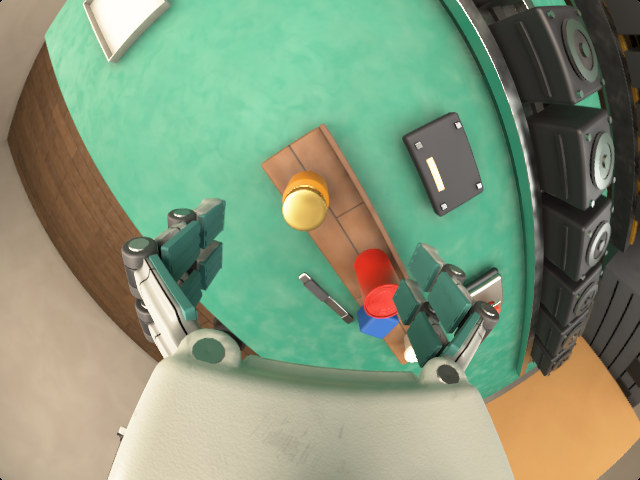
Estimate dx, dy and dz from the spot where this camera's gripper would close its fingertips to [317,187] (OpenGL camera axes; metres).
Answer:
(-0.001, 0.067, -0.109)

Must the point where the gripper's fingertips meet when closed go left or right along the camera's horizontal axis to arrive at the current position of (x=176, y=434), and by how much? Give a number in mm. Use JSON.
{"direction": "left", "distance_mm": 22}

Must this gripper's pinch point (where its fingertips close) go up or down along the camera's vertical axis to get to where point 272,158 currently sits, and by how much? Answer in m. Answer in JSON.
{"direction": "up", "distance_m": 0.118}

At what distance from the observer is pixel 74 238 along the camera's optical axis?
1168mm

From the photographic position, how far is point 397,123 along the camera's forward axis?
0.963 ft

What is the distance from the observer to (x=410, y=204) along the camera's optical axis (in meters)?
0.346

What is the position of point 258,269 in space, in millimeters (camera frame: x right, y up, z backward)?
(-103, -50, -393)

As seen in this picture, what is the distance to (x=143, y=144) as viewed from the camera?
0.291 meters

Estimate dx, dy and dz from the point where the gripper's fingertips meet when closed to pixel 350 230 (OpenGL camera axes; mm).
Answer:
(46, 24, -202)

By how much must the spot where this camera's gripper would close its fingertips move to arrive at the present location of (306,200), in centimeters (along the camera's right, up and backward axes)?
(-1.2, 4.9, -8.9)

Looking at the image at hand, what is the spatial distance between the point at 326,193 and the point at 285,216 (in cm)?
5.5

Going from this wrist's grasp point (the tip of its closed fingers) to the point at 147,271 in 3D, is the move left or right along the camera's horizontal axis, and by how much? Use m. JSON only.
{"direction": "left", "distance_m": 0.056}

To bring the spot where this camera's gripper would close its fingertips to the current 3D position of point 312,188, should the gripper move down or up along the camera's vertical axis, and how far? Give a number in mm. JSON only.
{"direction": "up", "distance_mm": 63}

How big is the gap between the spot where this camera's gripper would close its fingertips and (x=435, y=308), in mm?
76

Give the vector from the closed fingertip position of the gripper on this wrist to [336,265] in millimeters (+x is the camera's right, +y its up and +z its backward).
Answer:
(28, -31, -229)

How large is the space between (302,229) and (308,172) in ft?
0.287

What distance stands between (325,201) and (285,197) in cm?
4.2

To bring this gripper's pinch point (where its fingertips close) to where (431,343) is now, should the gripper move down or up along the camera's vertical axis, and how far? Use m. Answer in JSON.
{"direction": "down", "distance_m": 0.044}

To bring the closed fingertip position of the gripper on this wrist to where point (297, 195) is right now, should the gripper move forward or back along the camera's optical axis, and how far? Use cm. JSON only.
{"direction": "forward", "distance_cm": 8.6}

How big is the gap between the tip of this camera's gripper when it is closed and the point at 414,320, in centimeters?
7.2
